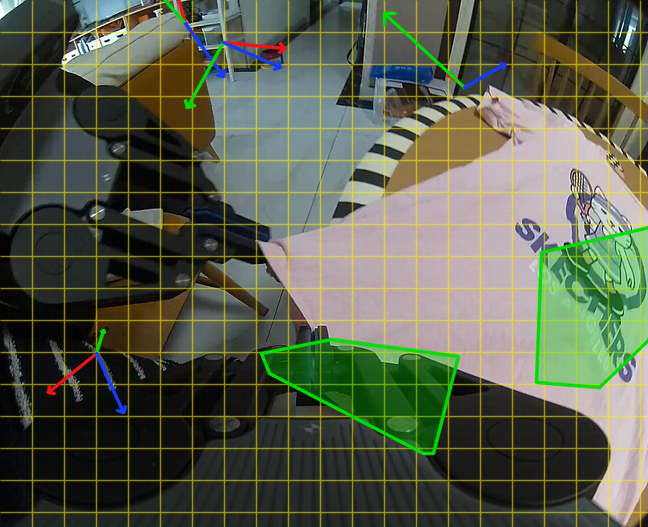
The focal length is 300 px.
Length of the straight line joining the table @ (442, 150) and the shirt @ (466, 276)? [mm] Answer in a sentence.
The segment joining the table @ (442, 150) and the shirt @ (466, 276) has a length of 144 mm.
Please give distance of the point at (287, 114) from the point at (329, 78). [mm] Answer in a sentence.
The estimated distance from the point at (329, 78) to the point at (287, 114) is 554 mm.
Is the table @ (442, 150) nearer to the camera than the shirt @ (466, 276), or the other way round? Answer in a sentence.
Measured from the camera, the closer of the shirt @ (466, 276) and the table @ (442, 150) is the shirt.
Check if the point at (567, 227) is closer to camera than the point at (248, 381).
no
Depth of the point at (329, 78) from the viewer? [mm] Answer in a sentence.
The camera's distance to the point at (329, 78) comes out to 1704 mm.
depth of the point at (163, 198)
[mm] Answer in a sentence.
The point at (163, 198) sits 160 mm from the camera.
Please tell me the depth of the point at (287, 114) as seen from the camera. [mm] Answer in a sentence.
The point at (287, 114) appears at a camera distance of 1450 mm.
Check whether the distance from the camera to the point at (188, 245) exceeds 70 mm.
yes
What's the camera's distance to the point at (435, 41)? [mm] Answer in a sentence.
The point at (435, 41) is at a depth of 1218 mm.
